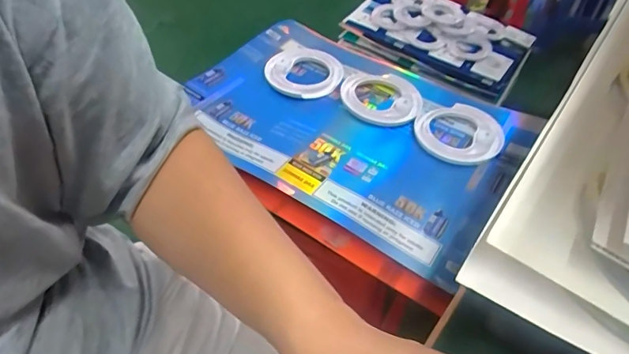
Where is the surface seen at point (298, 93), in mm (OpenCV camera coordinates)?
(-27, -138, 749)

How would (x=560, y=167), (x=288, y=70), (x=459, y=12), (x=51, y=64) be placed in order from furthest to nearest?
1. (x=459, y=12)
2. (x=288, y=70)
3. (x=560, y=167)
4. (x=51, y=64)

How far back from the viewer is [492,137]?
682mm

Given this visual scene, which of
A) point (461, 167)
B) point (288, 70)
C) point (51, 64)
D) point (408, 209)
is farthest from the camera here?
point (288, 70)

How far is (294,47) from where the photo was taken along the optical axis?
0.858 meters

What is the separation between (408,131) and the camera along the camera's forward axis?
716 mm

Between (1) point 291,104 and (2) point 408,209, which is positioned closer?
(2) point 408,209

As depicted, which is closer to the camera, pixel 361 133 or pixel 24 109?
pixel 24 109

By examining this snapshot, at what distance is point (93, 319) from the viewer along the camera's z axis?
0.388 metres

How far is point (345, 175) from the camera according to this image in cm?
64.0

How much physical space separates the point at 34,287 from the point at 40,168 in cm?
9.9

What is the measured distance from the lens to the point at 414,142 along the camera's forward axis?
0.703m

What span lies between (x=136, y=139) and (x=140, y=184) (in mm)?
35

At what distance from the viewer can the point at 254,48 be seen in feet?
2.721

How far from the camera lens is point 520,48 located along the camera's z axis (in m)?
1.392

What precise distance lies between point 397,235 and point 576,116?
294mm

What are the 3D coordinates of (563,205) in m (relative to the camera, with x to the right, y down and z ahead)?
(0.138, 0.016, 0.251)

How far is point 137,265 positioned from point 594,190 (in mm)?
415

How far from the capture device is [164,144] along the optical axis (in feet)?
1.079

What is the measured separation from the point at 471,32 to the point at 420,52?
0.564 feet

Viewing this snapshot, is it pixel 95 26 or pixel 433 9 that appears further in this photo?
pixel 433 9

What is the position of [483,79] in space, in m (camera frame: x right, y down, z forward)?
(0.480, -0.276, 1.280)

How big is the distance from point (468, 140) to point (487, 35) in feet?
2.826
